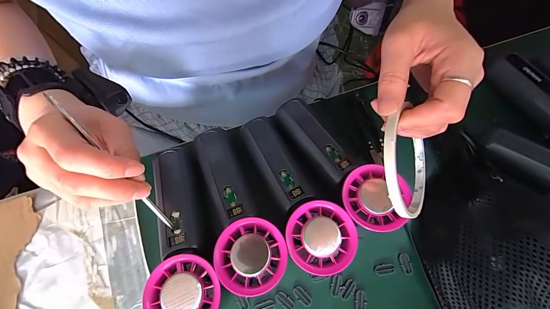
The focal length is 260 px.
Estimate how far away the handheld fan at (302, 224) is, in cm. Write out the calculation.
Endpoints: (264, 118), (327, 276)
Physical size ≈ 16.1 cm
Apparent size = √((327 - 264)² + (276 - 118)²) = 170 px
Depth = focal length · physical size / apparent size = 260 · 16.1 / 170 = 24.6 cm
